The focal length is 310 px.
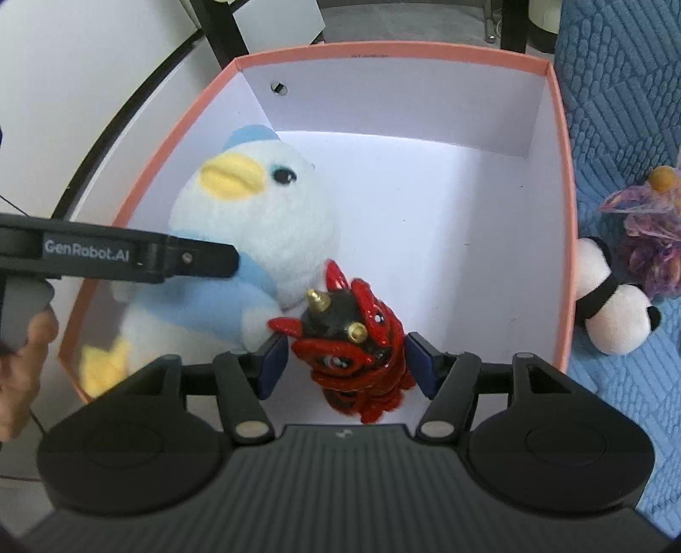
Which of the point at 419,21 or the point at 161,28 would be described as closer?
the point at 161,28

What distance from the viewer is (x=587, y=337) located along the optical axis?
0.646ft

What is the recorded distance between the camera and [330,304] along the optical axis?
13.7 cm

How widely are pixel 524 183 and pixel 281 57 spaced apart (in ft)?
0.875

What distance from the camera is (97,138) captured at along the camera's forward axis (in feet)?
0.936

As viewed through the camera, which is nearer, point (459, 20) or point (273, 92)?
point (273, 92)

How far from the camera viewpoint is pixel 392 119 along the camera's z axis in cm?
30.2

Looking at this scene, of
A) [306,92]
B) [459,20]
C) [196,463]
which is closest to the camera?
[196,463]

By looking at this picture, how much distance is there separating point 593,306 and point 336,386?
0.180 m

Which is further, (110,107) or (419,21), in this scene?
(419,21)

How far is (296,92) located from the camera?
1.012ft

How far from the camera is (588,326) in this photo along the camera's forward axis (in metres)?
0.181

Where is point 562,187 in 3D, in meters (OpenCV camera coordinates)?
(0.121, -0.043, 0.147)

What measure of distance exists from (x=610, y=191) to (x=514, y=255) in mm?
134

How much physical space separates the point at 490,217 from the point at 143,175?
30.7 centimetres

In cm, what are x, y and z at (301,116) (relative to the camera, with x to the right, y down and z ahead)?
(-5.4, -16.9, 33.7)

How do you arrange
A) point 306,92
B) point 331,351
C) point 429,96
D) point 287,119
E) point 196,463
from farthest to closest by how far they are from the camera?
point 287,119, point 306,92, point 429,96, point 331,351, point 196,463

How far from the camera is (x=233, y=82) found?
0.941 ft

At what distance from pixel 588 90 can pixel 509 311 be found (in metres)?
0.192

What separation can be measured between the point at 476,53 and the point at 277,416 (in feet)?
1.096

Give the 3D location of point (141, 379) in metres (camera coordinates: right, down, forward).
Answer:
(-0.057, 0.032, 0.070)

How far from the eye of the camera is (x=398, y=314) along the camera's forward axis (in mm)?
250

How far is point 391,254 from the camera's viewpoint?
27.0cm
